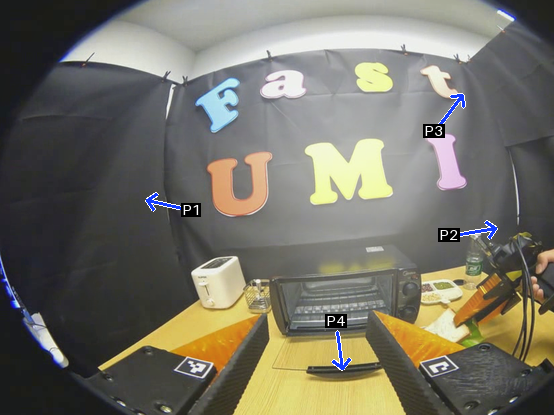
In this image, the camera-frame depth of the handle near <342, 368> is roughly two hundred fifty millimetres.
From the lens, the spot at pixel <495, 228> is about five hundred seventy-one millimetres away.
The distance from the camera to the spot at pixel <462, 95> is five hundred ninety-five millimetres.
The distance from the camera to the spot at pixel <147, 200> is eight hundred ten millimetres.
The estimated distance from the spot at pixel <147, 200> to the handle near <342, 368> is nine hundred thirty-five millimetres.
